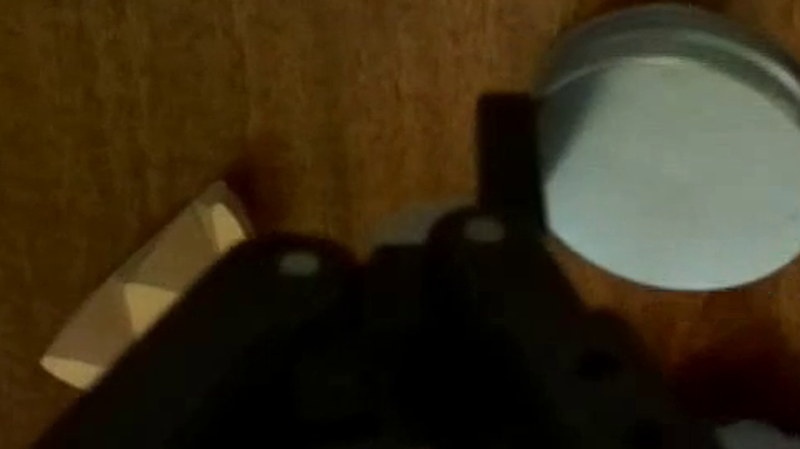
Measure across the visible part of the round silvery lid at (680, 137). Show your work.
True size: about 4.1 cm
Endpoints: (680, 5), (680, 290)
Size in the image = 290 - 5 = 285 px
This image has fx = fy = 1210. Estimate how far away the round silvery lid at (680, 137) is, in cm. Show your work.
Depth = focal length * true size / size in the image = 1210 * 4.1 / 285 = 17.4 cm
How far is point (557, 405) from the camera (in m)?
0.09
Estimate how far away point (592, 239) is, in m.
0.17
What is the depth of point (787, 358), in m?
0.33
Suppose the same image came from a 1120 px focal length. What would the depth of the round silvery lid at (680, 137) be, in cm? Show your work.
Depth = focal length * true size / size in the image = 1120 * 4.1 / 285 = 16.1 cm
